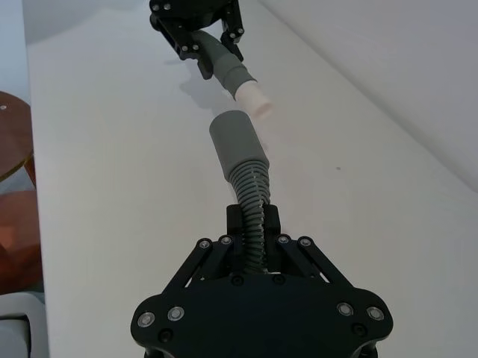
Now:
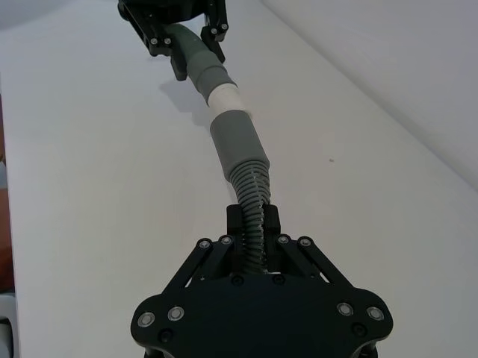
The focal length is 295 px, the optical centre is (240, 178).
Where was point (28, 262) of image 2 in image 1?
[55, 256]
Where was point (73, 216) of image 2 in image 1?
[95, 216]
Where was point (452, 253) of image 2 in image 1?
[456, 259]
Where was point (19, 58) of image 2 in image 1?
[47, 67]
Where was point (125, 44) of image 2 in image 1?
[144, 53]
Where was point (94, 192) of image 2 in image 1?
[114, 194]
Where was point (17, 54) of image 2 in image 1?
[45, 64]
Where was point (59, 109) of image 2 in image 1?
[82, 115]
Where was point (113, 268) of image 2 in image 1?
[130, 264]
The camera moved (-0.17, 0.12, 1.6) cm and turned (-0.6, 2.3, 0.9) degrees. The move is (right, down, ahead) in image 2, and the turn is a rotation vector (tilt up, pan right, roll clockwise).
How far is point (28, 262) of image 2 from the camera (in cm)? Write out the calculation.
Match in image 1: (55, 256)
Lens distortion: small
Without the rotation = (55, 256) rotated by (0.6, -2.3, -0.9) degrees = (40, 258)
Parallax in x = 40 - 28 = 12 px
Pixels from centre = 40 - 240 = -200 px
Depth = (focal length · move right - pixels from centre · move ahead) / parallax = (295 · (-0.17) - (-200) · 1.6) / 12 = (-50.15 - (-320)) / 12 = 269.85 / 12 = 22.5 cm
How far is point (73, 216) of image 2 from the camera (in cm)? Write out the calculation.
Match in image 1: (95, 216)
Lens distortion: small
Without the rotation = (95, 216) rotated by (0.6, -2.3, -0.9) degrees = (81, 216)
Parallax in x = 81 - 73 = 8 px, too small to triangulate
Estimated depth ≈ 26.1 cm
